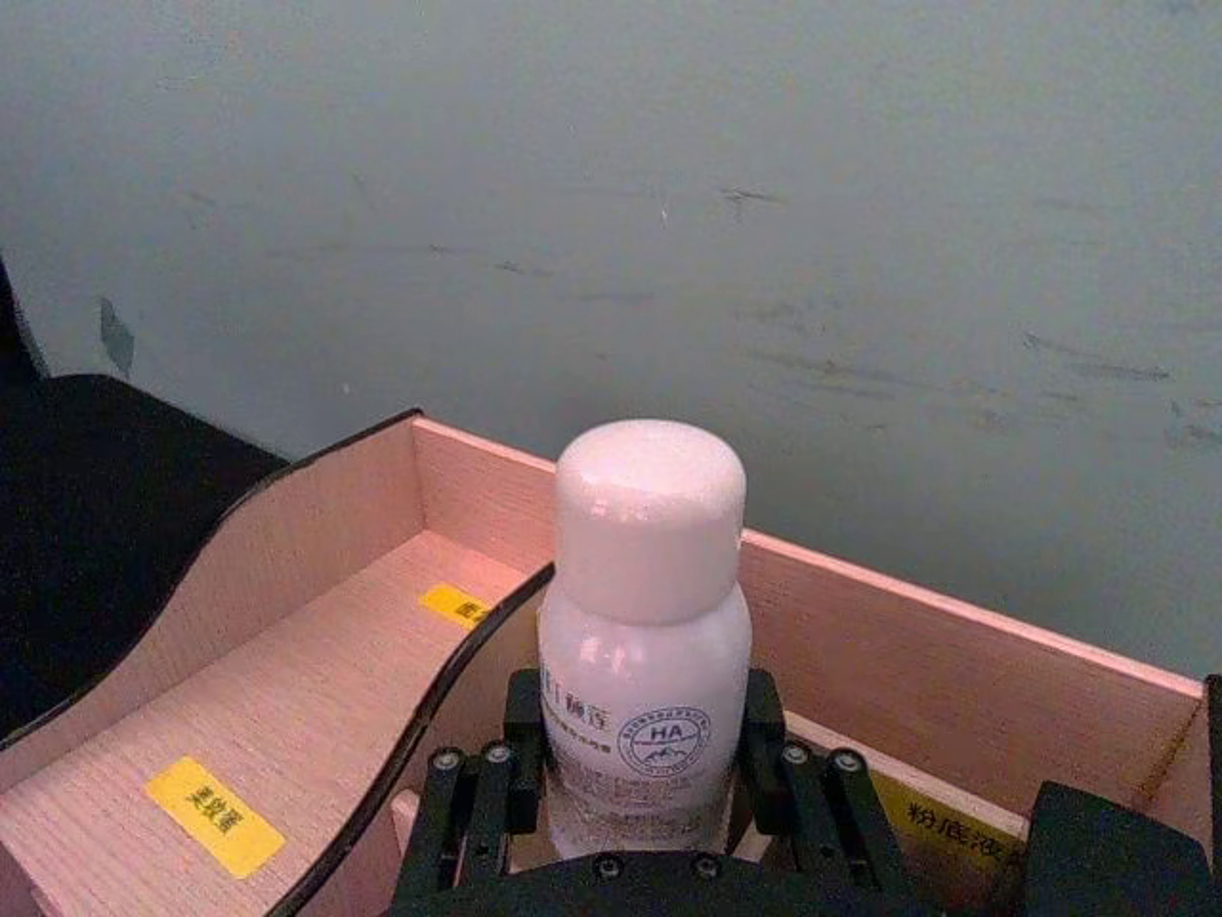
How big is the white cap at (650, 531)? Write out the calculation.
Physical size ≈ 3.4 cm
Edge pixels: (650, 421), (650, 621)
Size in the image = 621 - 421 = 200 px
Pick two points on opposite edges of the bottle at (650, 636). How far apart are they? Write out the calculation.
Physical size ≈ 3.8 cm
Edge pixels: (539, 641), (749, 633)
Size in the image = √((749 - 539)² + (641 - 633)²) = 210 px
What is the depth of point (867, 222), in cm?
25.4
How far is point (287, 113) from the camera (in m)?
0.410
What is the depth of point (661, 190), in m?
0.296
